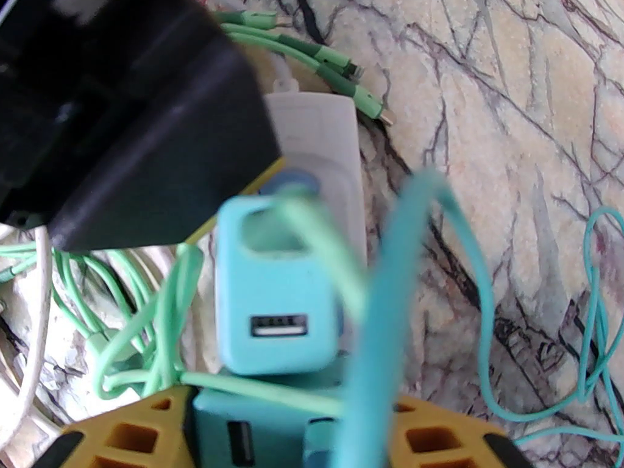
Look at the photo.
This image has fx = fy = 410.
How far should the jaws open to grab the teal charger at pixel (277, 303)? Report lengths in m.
About 0.025 meters.
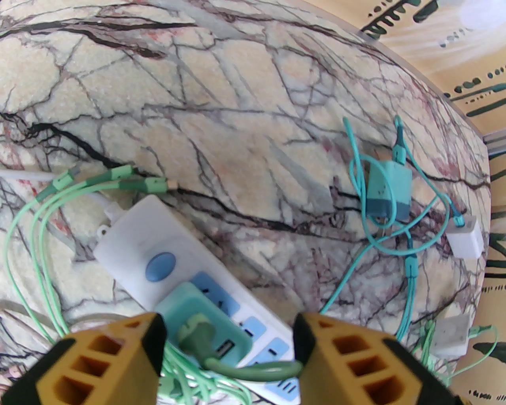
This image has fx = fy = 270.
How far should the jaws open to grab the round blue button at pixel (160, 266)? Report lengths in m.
About 0.013 meters.
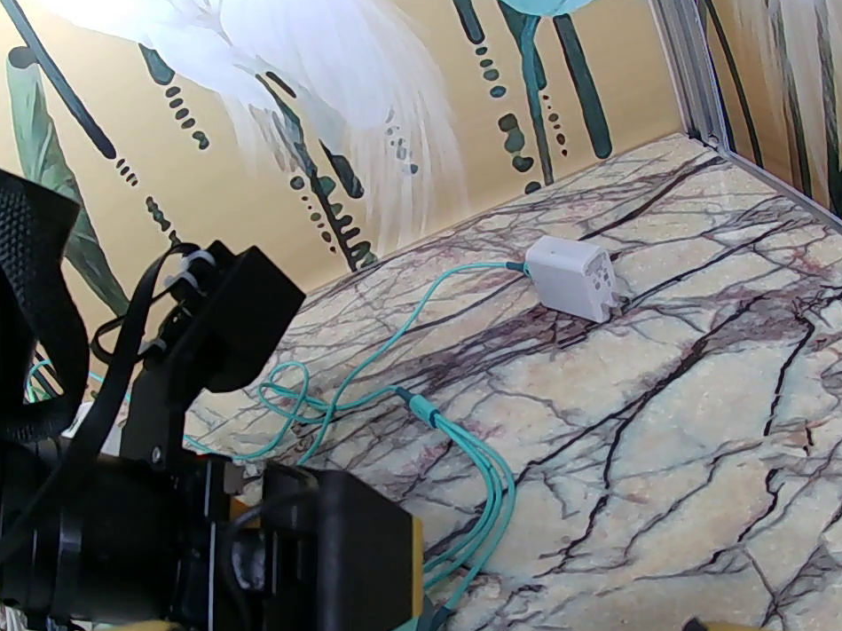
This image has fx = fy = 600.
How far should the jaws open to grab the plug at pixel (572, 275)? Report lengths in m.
About 0.062 meters.
